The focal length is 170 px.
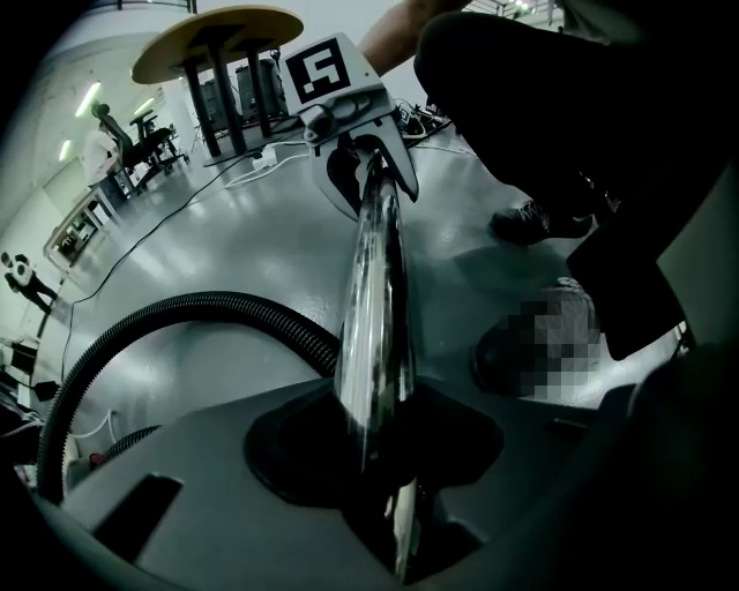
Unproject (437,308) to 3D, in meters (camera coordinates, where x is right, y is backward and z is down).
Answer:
(0.097, -0.243, 0.023)

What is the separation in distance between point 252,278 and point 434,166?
26.34 inches

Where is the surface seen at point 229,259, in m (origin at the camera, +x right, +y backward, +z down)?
(-0.275, -0.284, -0.066)

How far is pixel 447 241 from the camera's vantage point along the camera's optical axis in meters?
0.317

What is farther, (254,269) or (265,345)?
(254,269)

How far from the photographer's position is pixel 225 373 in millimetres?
179

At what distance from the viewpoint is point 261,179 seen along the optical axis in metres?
0.457

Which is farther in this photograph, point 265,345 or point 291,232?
point 291,232

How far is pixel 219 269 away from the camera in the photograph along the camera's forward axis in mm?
270

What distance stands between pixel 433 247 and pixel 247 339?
0.334 m

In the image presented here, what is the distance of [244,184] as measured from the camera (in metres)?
0.453

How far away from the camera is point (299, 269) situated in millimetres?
272

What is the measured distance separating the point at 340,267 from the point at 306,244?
0.088m

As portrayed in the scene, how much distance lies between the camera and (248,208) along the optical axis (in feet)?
1.223

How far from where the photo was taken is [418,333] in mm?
223

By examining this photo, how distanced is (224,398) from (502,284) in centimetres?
45.7

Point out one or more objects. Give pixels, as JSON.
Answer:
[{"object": "tube", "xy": [373, 300]}, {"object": "round table", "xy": [214, 24]}]

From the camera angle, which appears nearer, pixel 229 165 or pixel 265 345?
pixel 265 345
